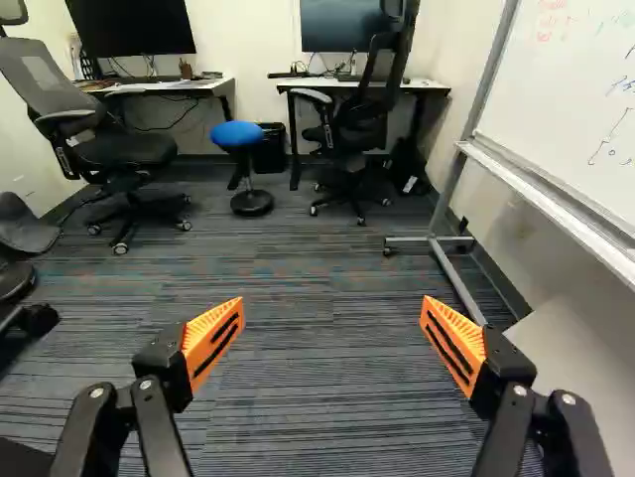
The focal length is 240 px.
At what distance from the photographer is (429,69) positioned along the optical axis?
2017 mm

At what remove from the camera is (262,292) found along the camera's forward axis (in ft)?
4.062

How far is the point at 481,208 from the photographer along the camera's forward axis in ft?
4.535

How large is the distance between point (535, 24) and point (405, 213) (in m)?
1.205

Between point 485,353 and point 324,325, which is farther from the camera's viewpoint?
point 324,325

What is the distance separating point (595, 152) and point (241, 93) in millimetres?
2375

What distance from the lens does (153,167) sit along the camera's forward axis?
131.2 cm

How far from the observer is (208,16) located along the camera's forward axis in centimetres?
175.5

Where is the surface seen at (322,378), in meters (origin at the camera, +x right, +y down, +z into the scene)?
(-0.012, 0.510, 0.929)

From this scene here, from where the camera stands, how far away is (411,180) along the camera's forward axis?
1948mm

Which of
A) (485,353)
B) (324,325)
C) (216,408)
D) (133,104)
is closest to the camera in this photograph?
(485,353)

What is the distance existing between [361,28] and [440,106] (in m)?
0.802

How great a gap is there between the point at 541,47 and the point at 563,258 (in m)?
0.733

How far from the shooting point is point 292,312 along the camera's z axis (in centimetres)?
114.9

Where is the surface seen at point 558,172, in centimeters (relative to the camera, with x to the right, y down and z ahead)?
(65.4, -21.4, 65.3)

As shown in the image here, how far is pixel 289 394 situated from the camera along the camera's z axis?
34.87 inches

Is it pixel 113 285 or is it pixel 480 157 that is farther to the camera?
pixel 113 285

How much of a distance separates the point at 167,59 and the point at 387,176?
208.9 centimetres

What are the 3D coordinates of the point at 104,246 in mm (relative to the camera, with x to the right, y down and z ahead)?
(-1403, -11, 1483)

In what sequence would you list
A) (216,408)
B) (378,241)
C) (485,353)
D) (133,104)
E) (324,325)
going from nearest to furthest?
(485,353) → (216,408) → (324,325) → (378,241) → (133,104)

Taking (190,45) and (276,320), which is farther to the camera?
(190,45)

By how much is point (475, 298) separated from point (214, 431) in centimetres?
128.4

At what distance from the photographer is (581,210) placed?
1.946ft
